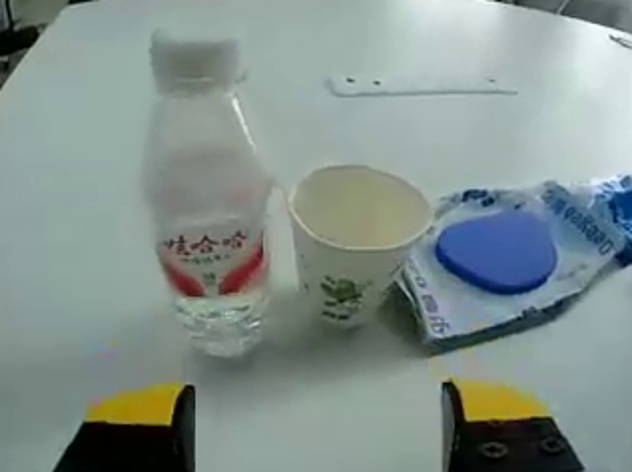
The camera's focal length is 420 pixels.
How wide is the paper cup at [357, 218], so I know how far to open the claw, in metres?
Approximately 0.064 metres.
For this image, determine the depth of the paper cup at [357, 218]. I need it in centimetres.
Approximately 24.2 centimetres.
